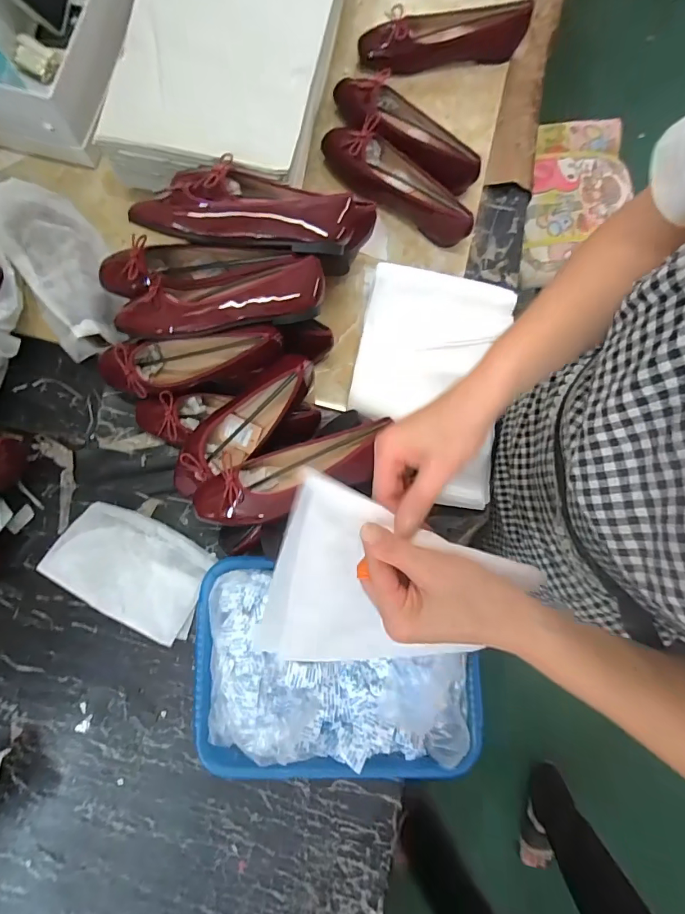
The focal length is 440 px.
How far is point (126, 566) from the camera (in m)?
0.542
